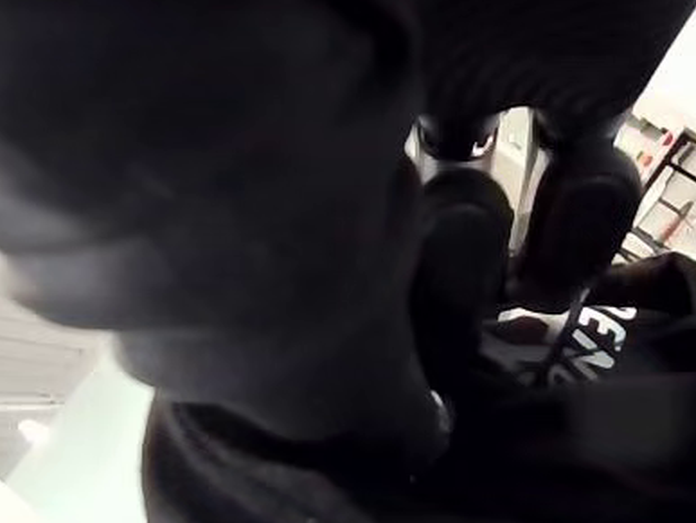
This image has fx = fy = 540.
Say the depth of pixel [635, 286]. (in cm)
13.2

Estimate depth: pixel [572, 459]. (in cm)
9.0

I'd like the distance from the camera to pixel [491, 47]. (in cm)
6.6

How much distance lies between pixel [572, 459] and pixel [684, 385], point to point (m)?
0.031

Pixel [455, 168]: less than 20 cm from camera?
yes

